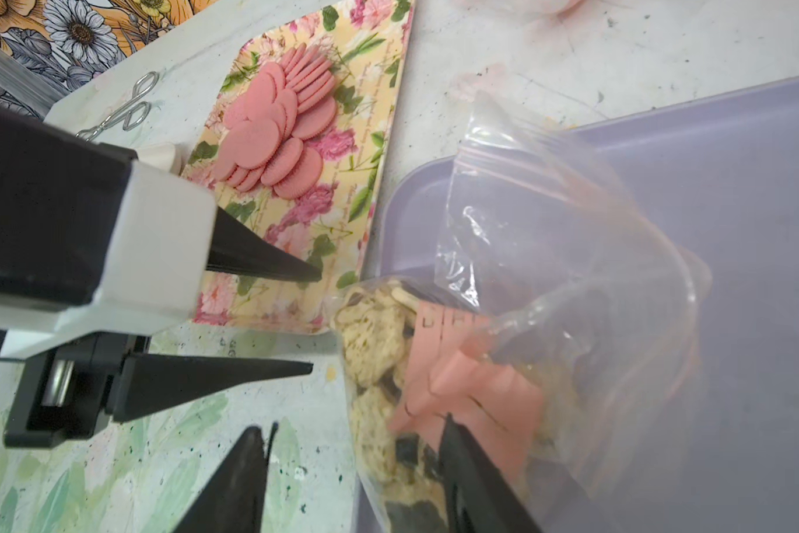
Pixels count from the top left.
### Would moving the gripper 44 mm in its pointing direction leave it still before the lilac tray located at 778,176?
Yes.

### camera to the floral tray located at 319,224 distance pls
Answer in a sentence.
The range from the camera to the floral tray located at 319,224 is 268 mm.

### From the wrist camera, does the lilac tray located at 778,176 show up left or right of the gripper? Answer in a sentence.
Aligning the TCP with the lilac tray located at 778,176 requires a shift to the right.

### Before grasping the floral tray located at 319,224, should you move the gripper right?
No.

### Give the vertical distance between the gripper's pointing direction and the lilac tray located at 778,176 in the hand-mounted camera view. Answer in a sentence.
Viewed through the wrist-mounted camera, the lilac tray located at 778,176 is displaced vertically from the gripper's boresight by 31 mm up.

